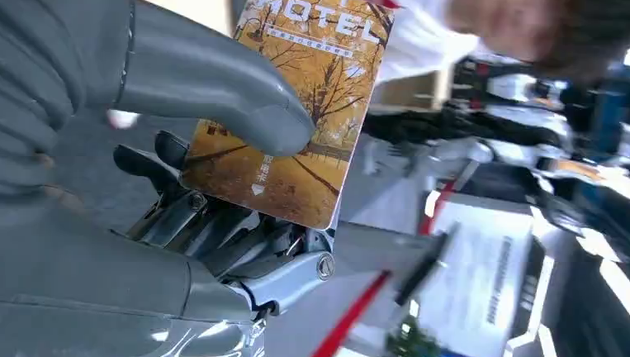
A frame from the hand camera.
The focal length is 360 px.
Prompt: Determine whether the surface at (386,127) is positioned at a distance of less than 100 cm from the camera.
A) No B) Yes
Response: A) No

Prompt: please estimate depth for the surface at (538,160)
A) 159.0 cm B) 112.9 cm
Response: A) 159.0 cm

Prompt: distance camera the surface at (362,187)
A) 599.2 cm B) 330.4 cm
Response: B) 330.4 cm

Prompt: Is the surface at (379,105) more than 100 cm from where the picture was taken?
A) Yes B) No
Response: A) Yes

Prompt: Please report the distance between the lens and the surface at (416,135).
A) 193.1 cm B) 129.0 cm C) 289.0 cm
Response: A) 193.1 cm

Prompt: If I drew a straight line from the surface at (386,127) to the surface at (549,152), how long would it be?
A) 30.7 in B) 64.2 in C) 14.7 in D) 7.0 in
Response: A) 30.7 in

